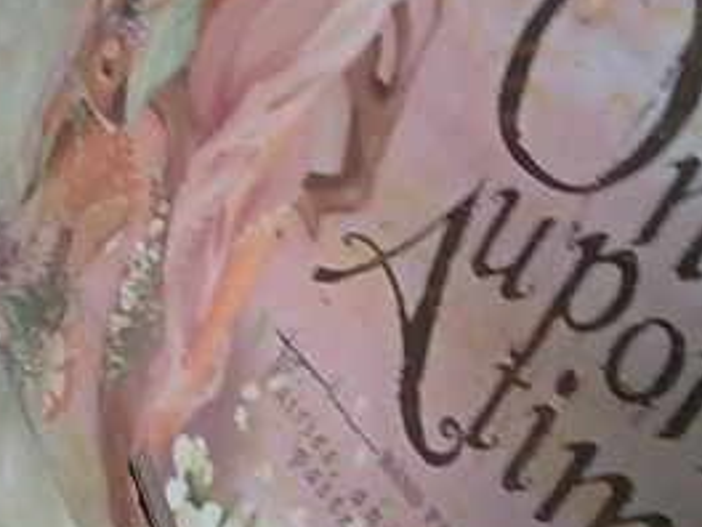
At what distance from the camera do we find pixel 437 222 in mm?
129

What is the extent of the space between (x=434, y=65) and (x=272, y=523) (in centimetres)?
6.3

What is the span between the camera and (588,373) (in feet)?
0.36

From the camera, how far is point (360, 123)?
14.3 cm

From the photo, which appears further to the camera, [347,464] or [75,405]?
[75,405]

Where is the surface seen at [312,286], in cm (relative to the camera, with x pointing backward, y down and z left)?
(-14.4, 0.3, 0.6)

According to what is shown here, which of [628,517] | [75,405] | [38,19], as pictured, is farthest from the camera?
[38,19]

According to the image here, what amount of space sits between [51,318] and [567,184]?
0.12 meters

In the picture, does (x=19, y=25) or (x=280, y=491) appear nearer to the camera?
(x=280, y=491)

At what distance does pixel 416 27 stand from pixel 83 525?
103 millimetres

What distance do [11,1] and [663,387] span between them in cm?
45.7

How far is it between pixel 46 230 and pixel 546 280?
0.13 meters

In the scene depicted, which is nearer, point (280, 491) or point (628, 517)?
point (628, 517)

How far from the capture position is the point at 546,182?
0.12 metres

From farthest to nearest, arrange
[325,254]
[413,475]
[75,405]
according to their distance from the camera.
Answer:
[75,405] → [325,254] → [413,475]

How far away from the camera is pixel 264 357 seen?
149mm

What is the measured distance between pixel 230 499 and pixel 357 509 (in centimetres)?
2.7

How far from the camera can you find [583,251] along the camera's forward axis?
0.368ft

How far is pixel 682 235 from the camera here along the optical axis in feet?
0.34

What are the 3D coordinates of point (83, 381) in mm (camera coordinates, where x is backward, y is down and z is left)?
(-187, 22, 49)

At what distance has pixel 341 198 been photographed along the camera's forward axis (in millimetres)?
143

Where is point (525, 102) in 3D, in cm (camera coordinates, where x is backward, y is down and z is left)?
(-12.2, -1.8, -1.9)

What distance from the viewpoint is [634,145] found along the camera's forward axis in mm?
110
